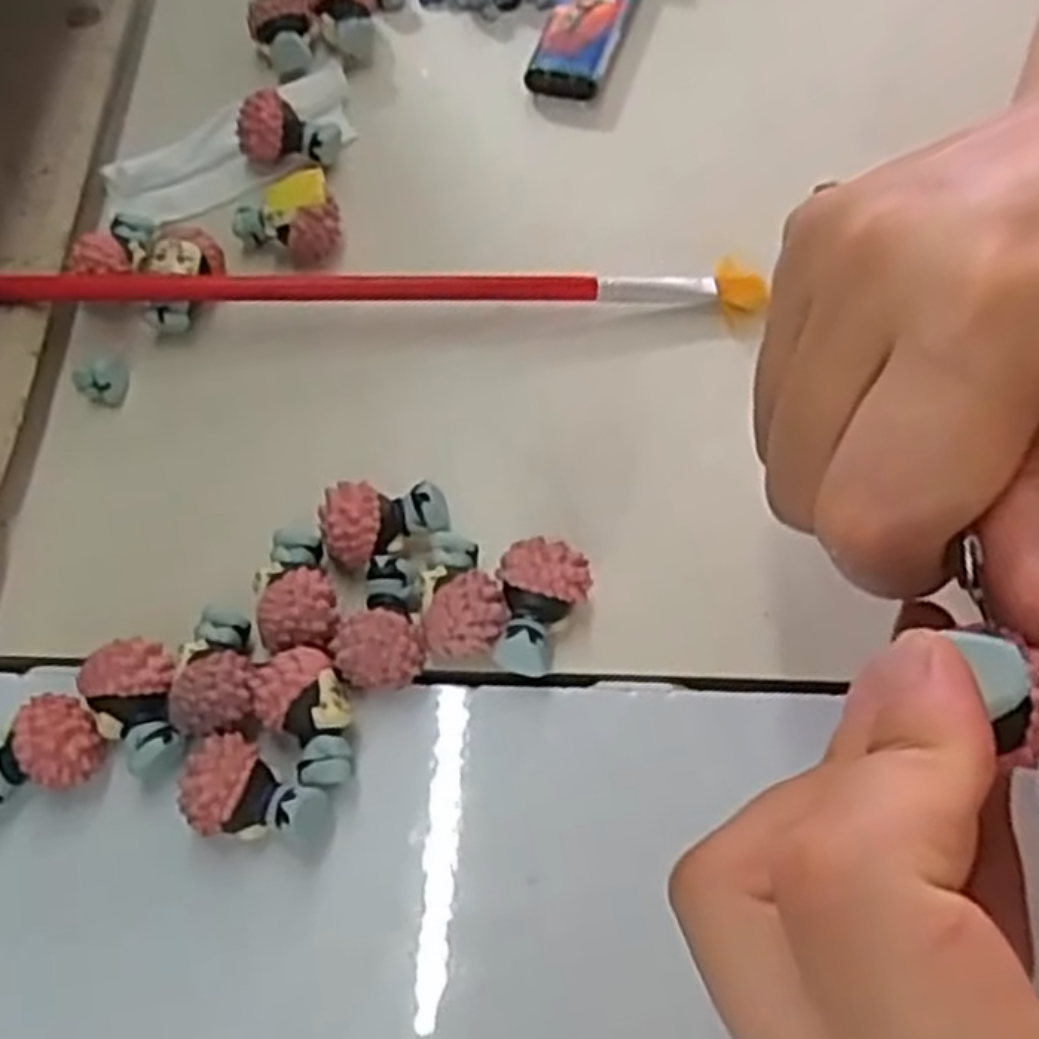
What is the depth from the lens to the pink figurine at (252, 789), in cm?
22.1
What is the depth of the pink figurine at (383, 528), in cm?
25.0
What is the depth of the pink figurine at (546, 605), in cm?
23.6
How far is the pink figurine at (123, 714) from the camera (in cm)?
23.2
